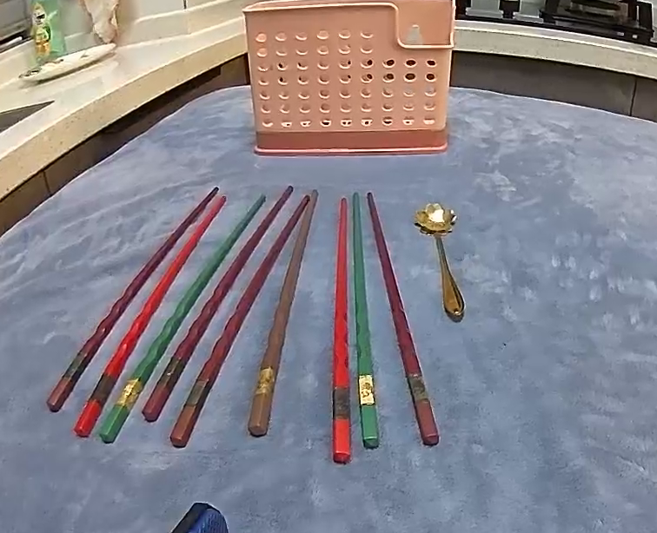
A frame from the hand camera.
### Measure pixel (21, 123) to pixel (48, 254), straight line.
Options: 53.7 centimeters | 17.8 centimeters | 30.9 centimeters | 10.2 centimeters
30.9 centimeters

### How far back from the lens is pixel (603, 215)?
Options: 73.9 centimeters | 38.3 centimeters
38.3 centimeters

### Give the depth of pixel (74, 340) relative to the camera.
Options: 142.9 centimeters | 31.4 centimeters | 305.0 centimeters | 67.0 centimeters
31.4 centimeters

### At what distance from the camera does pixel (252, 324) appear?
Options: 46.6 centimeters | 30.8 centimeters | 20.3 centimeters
30.8 centimeters

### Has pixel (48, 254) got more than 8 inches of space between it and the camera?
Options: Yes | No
Yes

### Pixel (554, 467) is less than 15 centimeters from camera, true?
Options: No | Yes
No

